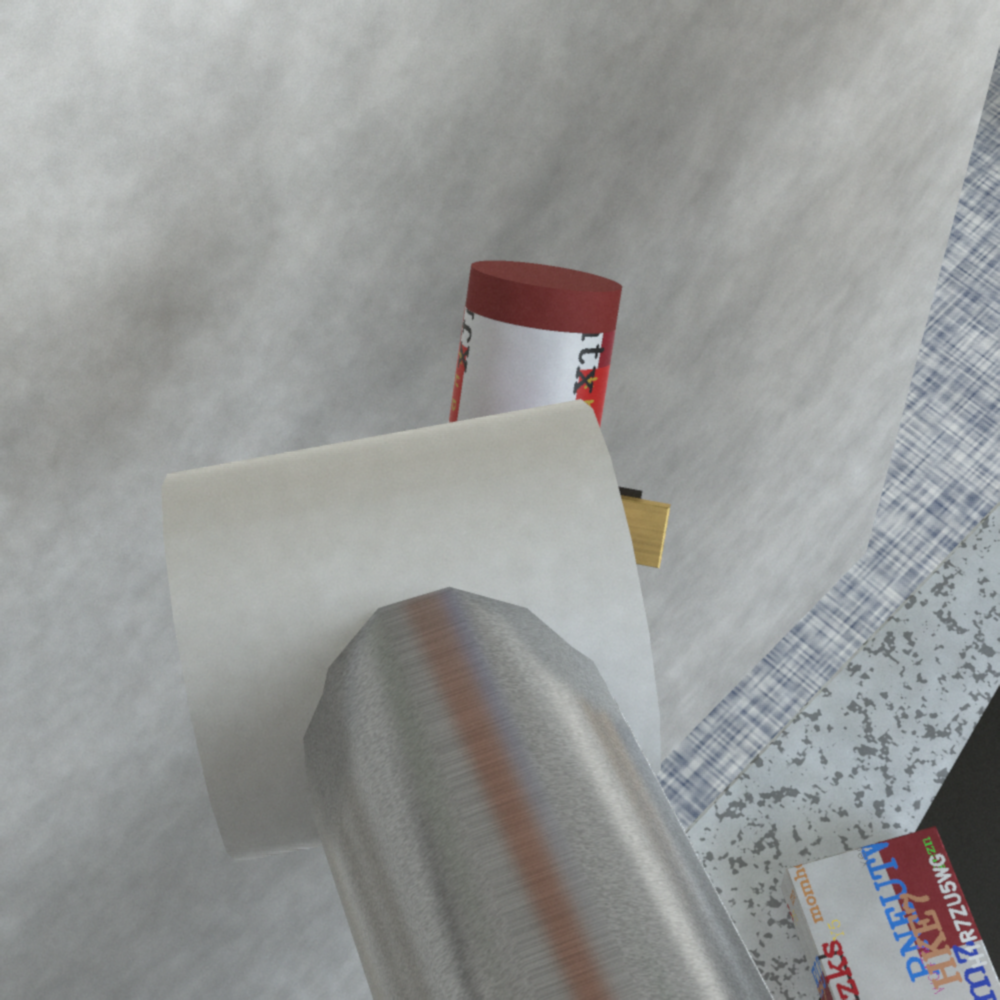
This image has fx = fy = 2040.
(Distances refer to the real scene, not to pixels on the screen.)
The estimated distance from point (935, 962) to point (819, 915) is 55 millimeters.
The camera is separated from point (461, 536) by 522 millimeters.
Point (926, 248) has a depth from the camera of 1619 millimeters.
